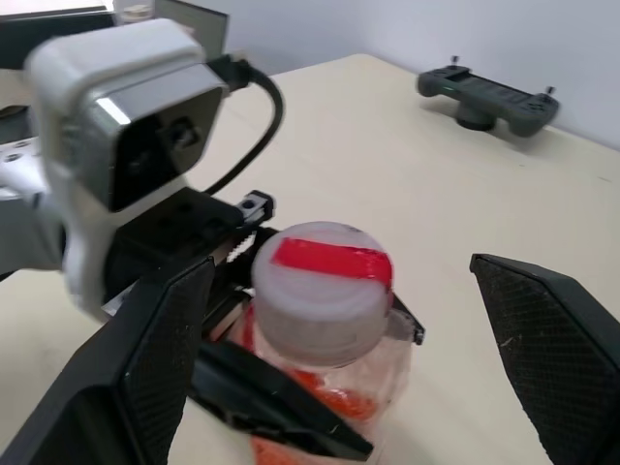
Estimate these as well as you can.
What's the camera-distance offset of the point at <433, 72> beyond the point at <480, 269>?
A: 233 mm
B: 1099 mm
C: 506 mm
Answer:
C
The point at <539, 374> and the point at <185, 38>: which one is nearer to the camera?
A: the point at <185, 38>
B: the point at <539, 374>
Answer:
B
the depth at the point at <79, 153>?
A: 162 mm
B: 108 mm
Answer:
B
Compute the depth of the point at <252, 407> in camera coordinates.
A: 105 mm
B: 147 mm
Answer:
A
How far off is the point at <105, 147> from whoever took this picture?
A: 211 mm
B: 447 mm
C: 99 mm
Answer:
C
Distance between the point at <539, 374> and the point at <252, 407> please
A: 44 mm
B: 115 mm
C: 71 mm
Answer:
C
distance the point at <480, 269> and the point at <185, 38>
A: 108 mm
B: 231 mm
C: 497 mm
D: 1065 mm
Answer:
A
